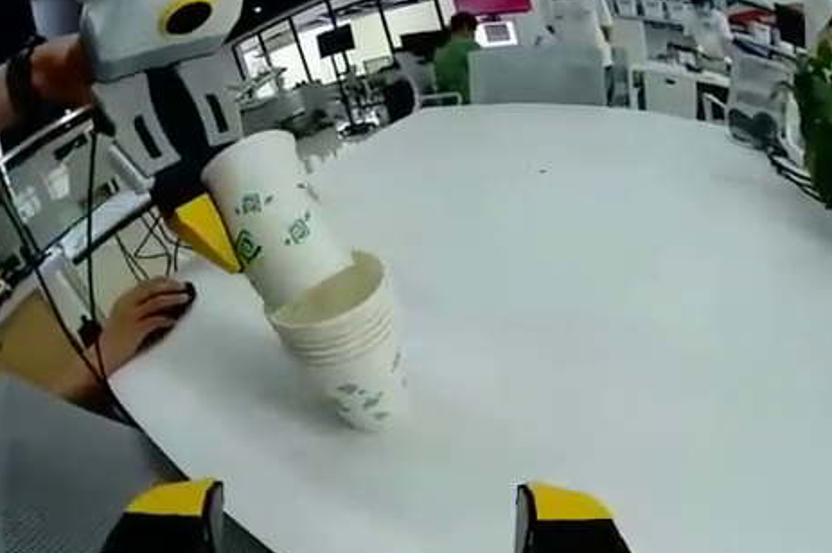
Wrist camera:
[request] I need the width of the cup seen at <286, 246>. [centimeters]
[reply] 4.9 cm
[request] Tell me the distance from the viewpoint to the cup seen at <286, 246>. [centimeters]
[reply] 19.4 cm
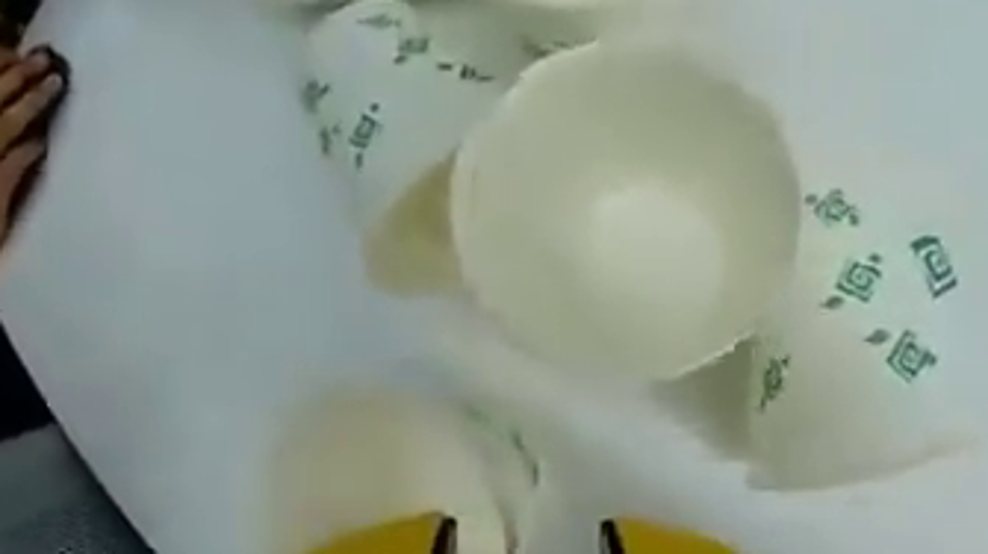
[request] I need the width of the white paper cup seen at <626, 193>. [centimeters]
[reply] 7.1 cm
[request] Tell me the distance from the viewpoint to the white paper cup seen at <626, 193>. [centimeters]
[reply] 14.1 cm
